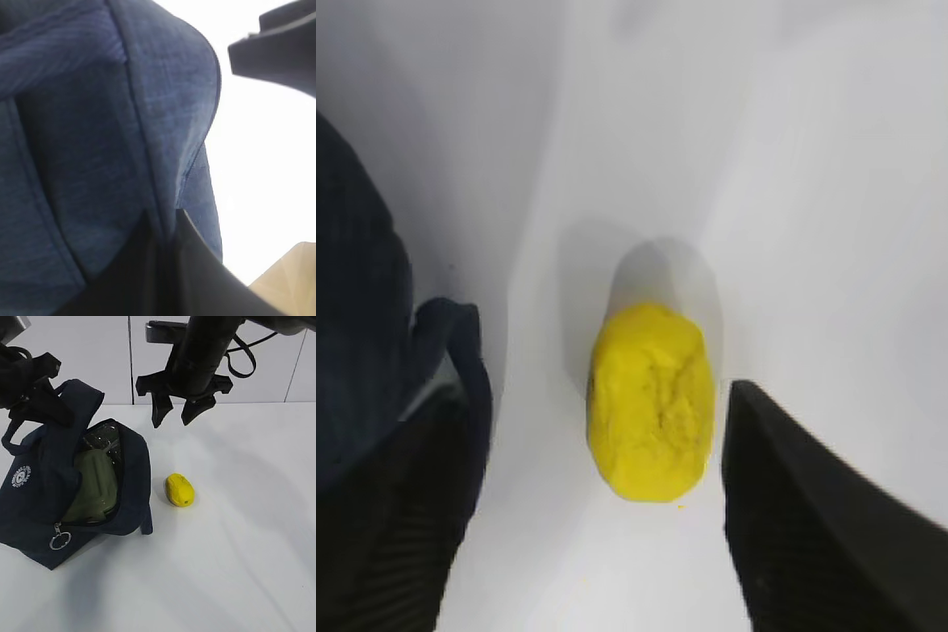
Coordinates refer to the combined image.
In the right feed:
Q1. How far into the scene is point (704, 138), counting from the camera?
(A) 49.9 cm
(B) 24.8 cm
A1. B

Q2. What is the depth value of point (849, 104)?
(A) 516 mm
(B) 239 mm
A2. B

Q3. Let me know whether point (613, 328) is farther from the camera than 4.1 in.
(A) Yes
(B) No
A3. A

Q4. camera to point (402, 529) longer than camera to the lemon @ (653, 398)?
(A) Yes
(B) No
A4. B

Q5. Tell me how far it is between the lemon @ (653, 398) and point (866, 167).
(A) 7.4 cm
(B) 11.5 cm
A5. B

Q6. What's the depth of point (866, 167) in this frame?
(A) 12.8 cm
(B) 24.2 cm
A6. B

